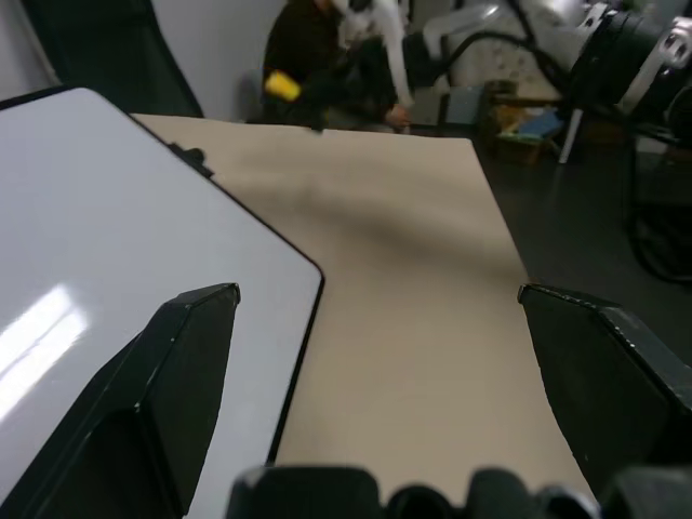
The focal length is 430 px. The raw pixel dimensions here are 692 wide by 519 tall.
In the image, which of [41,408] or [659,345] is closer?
[659,345]

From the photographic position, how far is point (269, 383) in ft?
0.72

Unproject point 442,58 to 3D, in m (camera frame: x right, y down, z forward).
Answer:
(0.075, -0.158, 0.331)

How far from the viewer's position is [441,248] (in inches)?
14.72

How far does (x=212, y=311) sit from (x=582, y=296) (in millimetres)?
73

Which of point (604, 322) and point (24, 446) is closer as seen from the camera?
point (604, 322)

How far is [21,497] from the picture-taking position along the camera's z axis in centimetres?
5.0

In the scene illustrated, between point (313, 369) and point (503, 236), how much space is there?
0.25m

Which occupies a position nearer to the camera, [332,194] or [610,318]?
[610,318]

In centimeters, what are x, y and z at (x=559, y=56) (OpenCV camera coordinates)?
(15.4, -14.8, 30.5)

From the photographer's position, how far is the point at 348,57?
0.35 metres

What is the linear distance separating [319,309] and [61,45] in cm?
98.4

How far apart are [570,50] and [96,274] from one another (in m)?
0.33

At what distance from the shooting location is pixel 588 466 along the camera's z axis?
0.08 meters

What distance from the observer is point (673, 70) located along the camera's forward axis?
0.28 metres

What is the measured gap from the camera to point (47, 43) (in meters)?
0.88

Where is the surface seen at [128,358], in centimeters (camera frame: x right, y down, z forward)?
(-3.3, 1.5, 6.5)

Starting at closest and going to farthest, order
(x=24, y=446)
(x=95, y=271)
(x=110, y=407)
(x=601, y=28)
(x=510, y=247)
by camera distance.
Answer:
1. (x=110, y=407)
2. (x=24, y=446)
3. (x=95, y=271)
4. (x=601, y=28)
5. (x=510, y=247)

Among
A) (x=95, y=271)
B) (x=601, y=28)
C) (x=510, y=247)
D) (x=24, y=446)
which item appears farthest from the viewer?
(x=510, y=247)

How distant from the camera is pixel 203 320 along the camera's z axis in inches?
3.14

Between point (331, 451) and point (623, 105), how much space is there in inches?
11.85

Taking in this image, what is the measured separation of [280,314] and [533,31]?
267 millimetres

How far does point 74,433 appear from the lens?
0.06 metres
